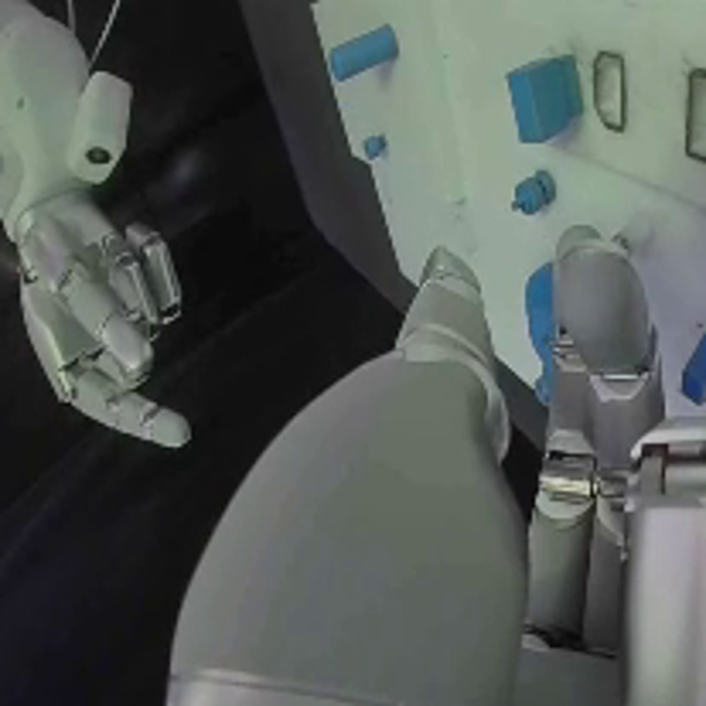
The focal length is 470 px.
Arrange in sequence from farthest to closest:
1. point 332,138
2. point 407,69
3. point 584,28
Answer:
point 332,138 → point 407,69 → point 584,28

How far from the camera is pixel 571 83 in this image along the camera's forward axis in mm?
147

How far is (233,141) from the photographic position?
3.228ft

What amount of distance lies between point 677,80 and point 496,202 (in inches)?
5.59

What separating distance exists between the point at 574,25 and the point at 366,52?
13.7cm

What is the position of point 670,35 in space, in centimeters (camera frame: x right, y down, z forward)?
(9.0, -8.1, 10.5)

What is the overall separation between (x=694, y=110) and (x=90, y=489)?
3.805ft

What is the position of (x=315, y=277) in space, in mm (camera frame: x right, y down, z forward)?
(-89, -139, 1097)

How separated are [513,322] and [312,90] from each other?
306mm

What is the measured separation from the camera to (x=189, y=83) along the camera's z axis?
91.7 cm

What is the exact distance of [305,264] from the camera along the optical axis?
3.702 ft

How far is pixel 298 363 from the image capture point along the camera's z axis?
96.5cm

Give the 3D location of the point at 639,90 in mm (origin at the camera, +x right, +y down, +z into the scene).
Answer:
(90, -73, 125)

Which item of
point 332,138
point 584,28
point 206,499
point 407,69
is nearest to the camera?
point 584,28

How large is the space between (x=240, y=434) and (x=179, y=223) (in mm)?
443

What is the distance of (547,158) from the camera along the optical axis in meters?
0.195

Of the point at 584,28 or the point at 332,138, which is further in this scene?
the point at 332,138

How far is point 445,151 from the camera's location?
264mm

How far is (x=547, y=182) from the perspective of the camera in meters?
0.199

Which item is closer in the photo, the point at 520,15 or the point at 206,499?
the point at 520,15

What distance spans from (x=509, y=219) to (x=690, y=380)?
0.136 metres

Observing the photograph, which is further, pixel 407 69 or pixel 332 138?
pixel 332 138

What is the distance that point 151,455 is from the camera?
96.4 centimetres
